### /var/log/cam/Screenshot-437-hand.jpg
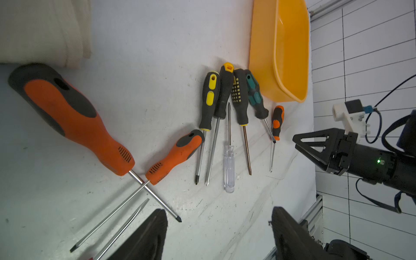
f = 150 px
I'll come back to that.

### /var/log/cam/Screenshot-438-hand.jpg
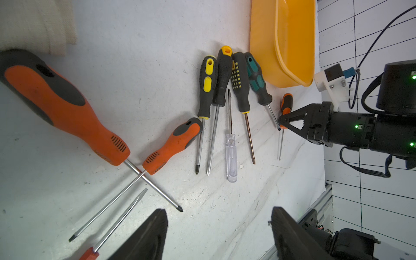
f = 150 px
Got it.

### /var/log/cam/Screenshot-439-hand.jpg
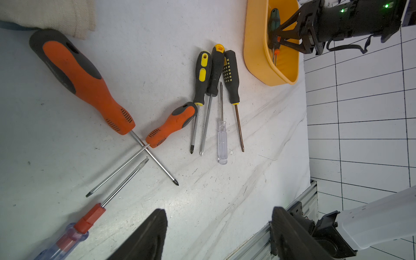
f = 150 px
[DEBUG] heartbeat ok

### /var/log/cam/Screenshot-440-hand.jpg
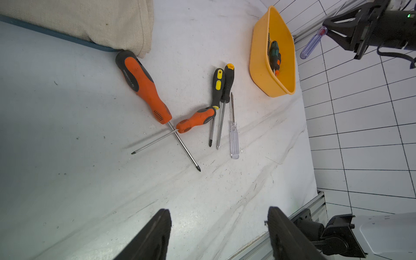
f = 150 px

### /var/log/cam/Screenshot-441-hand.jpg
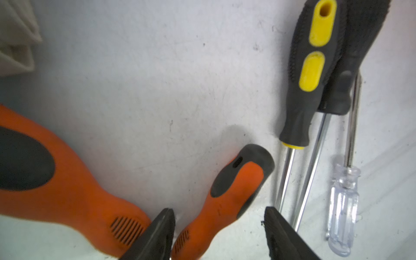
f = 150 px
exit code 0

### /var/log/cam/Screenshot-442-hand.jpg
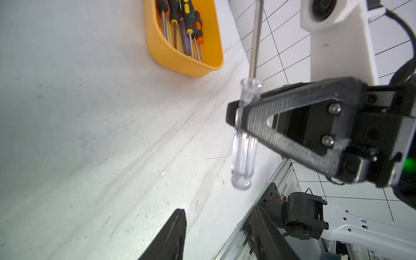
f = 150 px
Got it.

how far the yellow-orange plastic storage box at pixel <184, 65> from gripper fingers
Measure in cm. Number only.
26.1
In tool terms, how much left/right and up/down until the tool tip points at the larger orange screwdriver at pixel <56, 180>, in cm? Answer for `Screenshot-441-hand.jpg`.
6.5 left, then 4.4 up
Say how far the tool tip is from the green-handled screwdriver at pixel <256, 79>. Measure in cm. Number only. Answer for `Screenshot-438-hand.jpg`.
22.9
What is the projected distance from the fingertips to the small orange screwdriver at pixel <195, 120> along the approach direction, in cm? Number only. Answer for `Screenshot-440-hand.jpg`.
16.6
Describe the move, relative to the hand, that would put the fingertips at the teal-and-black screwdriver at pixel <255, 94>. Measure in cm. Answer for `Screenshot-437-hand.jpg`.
7.8 right, then 1.8 up, then 21.5 forward
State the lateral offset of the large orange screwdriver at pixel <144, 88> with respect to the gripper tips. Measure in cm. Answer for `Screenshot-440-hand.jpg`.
9.3 left
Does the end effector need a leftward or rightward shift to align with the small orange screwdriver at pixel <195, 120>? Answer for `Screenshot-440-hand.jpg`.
left
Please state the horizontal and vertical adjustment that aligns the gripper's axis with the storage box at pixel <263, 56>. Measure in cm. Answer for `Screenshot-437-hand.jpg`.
9.4 right, then 8.1 up
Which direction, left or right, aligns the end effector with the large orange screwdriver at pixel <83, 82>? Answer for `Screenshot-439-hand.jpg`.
left
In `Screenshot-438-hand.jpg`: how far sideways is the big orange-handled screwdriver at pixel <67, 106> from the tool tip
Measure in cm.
10.9 left
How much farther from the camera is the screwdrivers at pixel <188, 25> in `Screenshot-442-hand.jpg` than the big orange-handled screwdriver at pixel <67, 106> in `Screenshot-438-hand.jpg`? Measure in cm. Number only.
22.0
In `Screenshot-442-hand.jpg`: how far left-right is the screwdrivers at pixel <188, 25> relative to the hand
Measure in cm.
5.8 left
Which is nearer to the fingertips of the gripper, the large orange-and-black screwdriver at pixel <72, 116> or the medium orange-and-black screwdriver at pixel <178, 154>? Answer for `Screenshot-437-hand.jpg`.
medium orange-and-black screwdriver
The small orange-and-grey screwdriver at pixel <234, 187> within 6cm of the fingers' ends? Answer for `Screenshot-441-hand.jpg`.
Yes
